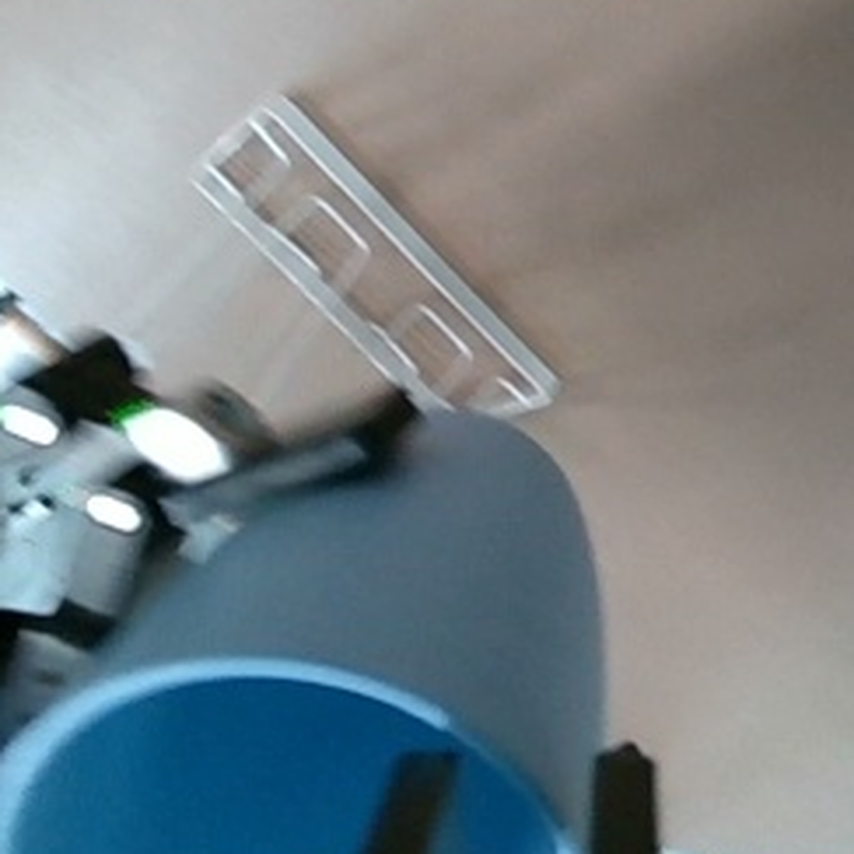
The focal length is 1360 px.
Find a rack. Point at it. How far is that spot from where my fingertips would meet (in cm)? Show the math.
Where the fingertips would meet: pixel (528, 838), depth ~ 16.4 cm
Rack: pixel (365, 253), depth ~ 80.5 cm
Ahead = object depth - fingertip depth = 80.5 - 16.4 = 64.1 cm
Right of the fingertips ~ -13.9 cm
Down from the fingertips ~ -11.4 cm
Total distance = sqrt(ahead**2 + right**2 + down**2) = sqrt(64.1**2 + (-13.9)**2 + (-11.4)**2) = 66.6 cm
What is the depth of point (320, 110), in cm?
72.7
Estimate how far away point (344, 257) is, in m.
0.825
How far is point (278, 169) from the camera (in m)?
0.787
